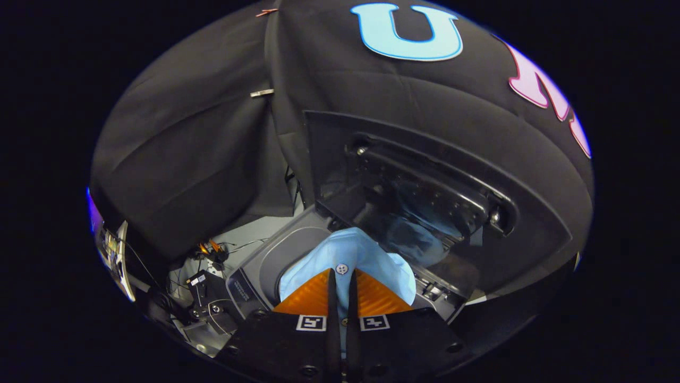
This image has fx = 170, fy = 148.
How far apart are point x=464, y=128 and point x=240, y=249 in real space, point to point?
123.5 centimeters
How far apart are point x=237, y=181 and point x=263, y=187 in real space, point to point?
17.8 centimeters
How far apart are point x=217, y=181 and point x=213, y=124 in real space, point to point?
34.5 centimeters
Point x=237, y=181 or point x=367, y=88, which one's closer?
point x=367, y=88
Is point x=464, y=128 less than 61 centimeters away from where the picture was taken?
yes
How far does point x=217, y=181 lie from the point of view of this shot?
73.6 centimeters
